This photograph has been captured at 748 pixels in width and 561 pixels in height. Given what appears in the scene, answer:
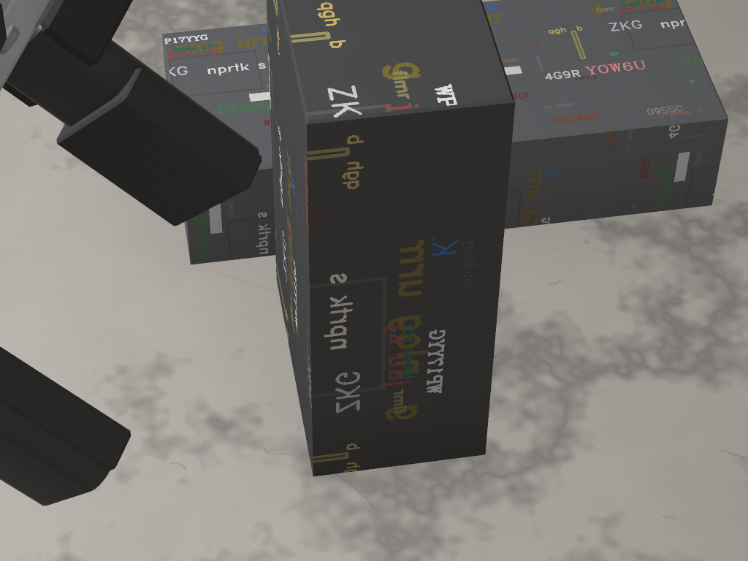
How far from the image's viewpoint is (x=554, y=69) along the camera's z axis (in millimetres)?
756

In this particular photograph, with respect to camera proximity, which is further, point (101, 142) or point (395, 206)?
point (395, 206)

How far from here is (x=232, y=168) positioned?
1.120 feet

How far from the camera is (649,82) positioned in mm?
751

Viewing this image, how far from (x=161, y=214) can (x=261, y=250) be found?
1.270 feet

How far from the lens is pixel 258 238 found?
2.436 ft

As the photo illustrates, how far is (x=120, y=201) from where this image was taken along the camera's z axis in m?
0.771

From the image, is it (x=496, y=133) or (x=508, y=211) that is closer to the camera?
(x=496, y=133)

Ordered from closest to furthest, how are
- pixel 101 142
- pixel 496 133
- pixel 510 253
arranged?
pixel 101 142 < pixel 496 133 < pixel 510 253

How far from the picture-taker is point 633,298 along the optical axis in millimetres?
739

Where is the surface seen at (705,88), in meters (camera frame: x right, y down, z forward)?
(0.127, -0.074, 0.749)

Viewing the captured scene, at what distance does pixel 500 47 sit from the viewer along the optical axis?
76.5cm

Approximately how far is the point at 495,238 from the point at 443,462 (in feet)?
0.361

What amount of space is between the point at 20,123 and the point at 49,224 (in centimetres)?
6.1

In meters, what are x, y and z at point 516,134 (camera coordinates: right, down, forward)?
(0.053, -0.054, 0.730)

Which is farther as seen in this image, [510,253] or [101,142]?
[510,253]

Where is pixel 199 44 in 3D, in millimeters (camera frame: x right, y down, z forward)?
(-68, -92, 763)

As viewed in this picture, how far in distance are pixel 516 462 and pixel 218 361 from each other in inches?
4.55

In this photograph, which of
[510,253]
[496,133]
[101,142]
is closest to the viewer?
[101,142]

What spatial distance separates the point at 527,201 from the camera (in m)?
0.753

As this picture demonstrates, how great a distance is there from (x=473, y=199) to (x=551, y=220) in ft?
0.575

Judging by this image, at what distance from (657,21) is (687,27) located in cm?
1.2

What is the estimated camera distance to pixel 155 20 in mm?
848
